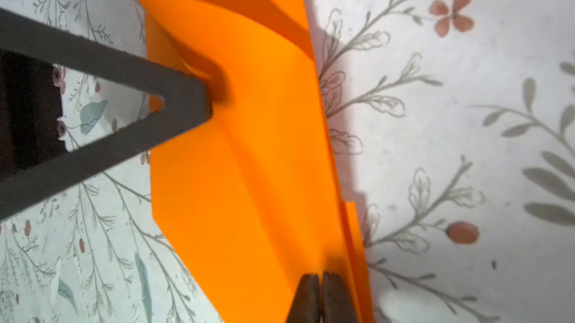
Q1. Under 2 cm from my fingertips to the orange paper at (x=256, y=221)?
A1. nope

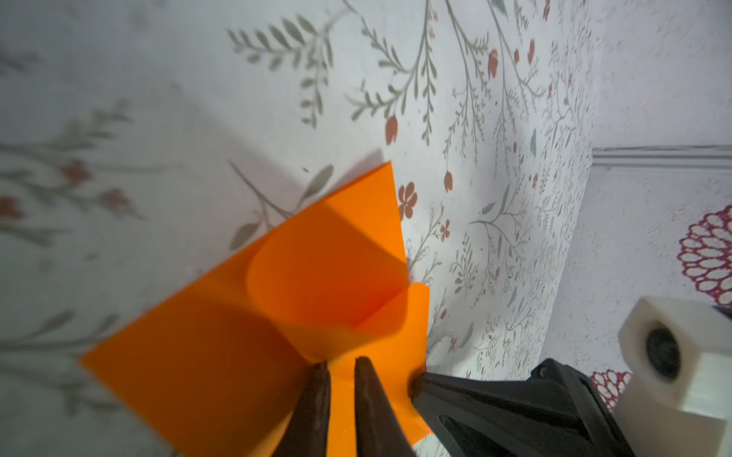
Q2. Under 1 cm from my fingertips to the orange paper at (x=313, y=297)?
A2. nope

